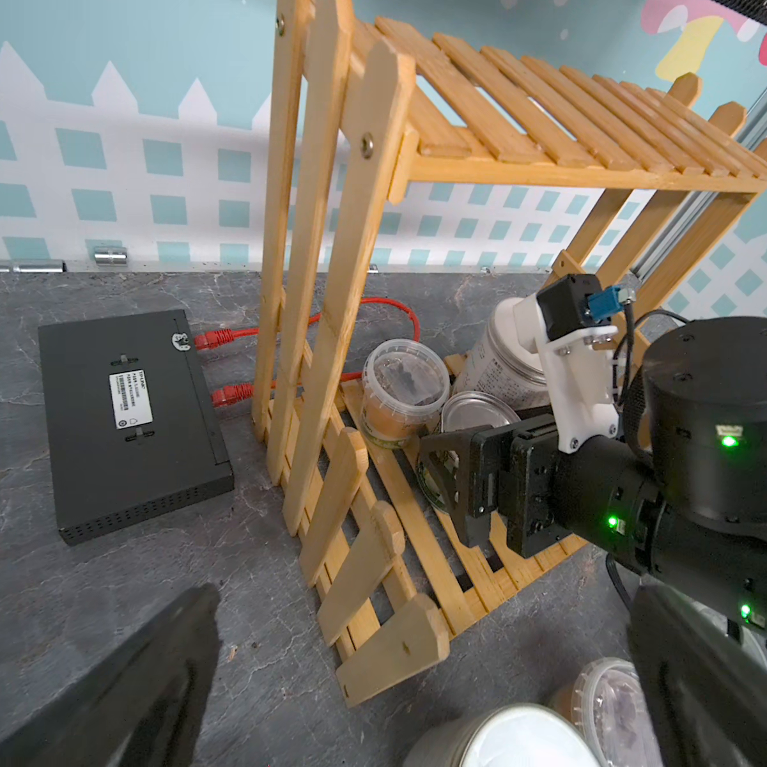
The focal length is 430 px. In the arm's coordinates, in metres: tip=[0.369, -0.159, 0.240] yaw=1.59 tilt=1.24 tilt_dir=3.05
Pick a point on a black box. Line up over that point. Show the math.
Black box: pixel (134, 435)
Spot straight below the gripper: (305, 732)
Error right in the picture: about -0.147 m
Error up in the picture: about 0.146 m
Picture right, in the arm's axes = (cos(yaw), sin(yaw)) = (cos(1.59), sin(1.59)) = (-0.019, 1.000)
Picture up, in the arm's axes = (-sin(yaw), cos(yaw)) = (-1.000, -0.019)
Move = error right * picture right + error up * picture up = -0.147 * (-0.019, 1.000) + 0.146 * (-1.000, -0.019) = (-0.143, -0.150) m
Goal = tip + move = (0.369, -0.159) + (-0.143, -0.150) = (0.226, -0.309) m
Length of the move = sqrt((-0.143)^2 + (-0.150)^2) = 0.207 m
Lined up to begin with (within 0.02 m)? 0.207 >= 0.02, so no
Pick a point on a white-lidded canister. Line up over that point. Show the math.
White-lidded canister: pixel (505, 374)
Spot straight below the gripper: (305, 732)
Error right in the picture: about 0.114 m
Error up in the picture: about 0.214 m
Picture right, in the arm's axes = (cos(yaw), sin(yaw)) = (cos(1.59), sin(1.59)) = (-0.019, 1.000)
Picture up, in the arm's axes = (-sin(yaw), cos(yaw)) = (-1.000, -0.019)
Move = error right * picture right + error up * picture up = 0.114 * (-0.019, 1.000) + 0.214 * (-1.000, -0.019) = (-0.216, 0.110) m
Goal = tip + move = (0.369, -0.159) + (-0.216, 0.110) = (0.153, -0.049) m
Length of the move = sqrt((-0.216)^2 + 0.110^2) = 0.242 m
Lined up to begin with (within 0.02 m)? 0.242 >= 0.02, so no
